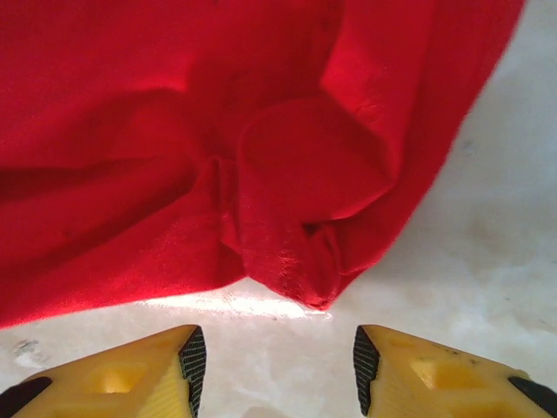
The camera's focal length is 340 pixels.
What's the fingertip-to-target distance if the target is the red cloth at (x=194, y=145)? Give it in mm. 76 millimetres
